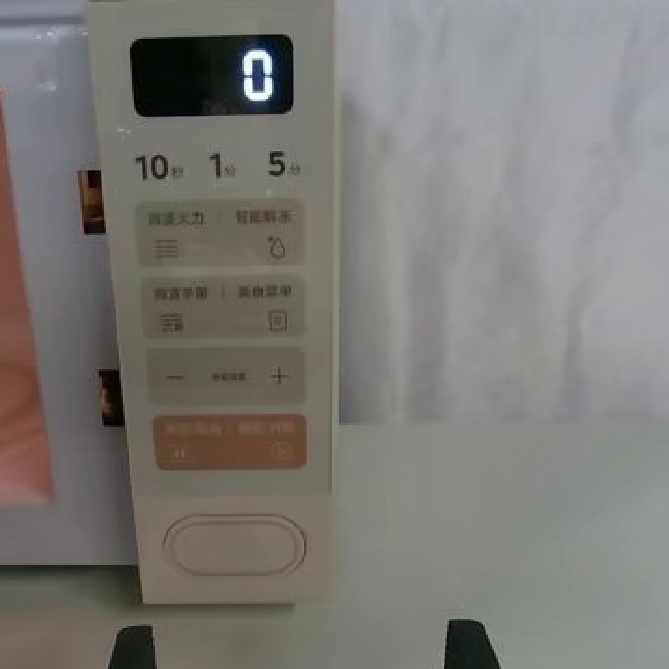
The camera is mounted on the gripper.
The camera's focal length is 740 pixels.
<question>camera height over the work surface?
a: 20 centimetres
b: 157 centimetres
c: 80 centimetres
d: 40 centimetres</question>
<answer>a</answer>
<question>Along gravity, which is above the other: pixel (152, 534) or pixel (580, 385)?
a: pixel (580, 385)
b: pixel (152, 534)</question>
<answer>b</answer>
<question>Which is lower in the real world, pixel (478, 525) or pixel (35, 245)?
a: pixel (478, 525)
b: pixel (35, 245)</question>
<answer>a</answer>
